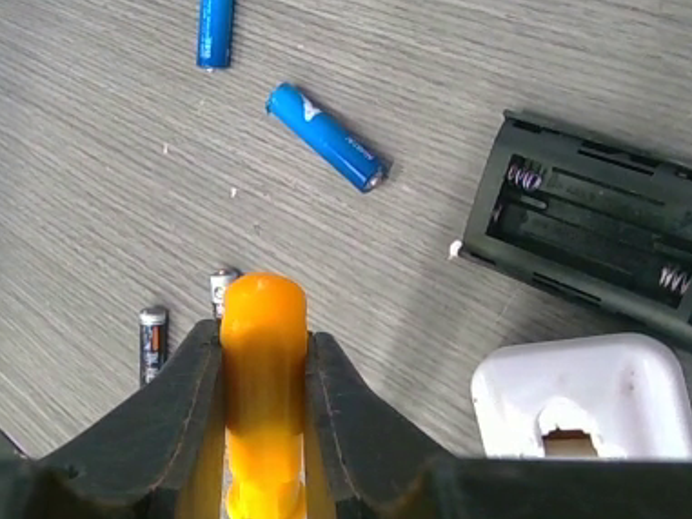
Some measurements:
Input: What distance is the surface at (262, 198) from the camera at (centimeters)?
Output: 23.3
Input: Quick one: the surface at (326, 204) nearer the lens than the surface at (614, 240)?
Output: no
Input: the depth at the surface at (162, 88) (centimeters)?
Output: 24.8
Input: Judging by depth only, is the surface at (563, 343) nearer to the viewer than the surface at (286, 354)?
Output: no
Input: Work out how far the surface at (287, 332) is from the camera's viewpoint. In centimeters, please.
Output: 12.4
